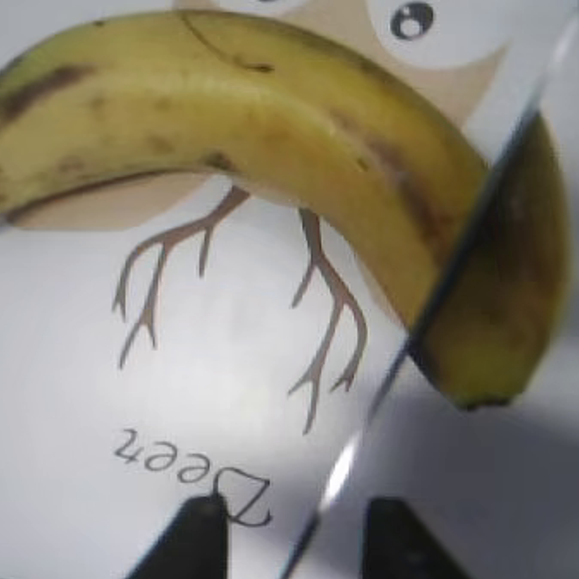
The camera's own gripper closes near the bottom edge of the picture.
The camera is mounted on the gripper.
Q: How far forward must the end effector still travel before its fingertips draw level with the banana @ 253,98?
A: 9.0 cm
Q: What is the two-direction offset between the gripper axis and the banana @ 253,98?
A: 0.8 cm to the left; 5.7 cm up
